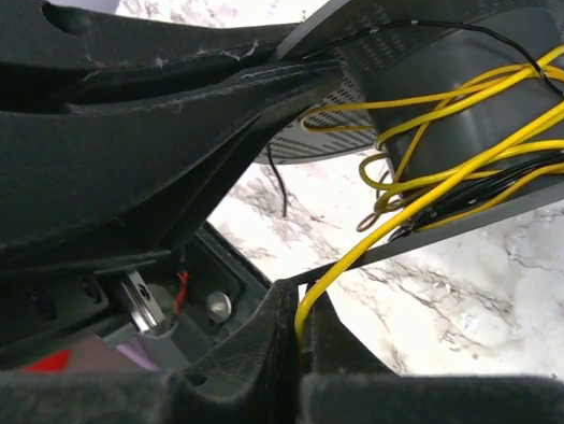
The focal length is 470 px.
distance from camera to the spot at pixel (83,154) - 7.9cm
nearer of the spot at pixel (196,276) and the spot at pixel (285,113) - The spot at pixel (285,113)
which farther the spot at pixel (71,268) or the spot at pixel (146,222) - The spot at pixel (146,222)
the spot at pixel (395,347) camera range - 36.9cm
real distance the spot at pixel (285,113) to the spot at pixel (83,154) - 7.6cm
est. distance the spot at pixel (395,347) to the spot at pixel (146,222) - 29.4cm
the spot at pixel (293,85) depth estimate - 12.9cm
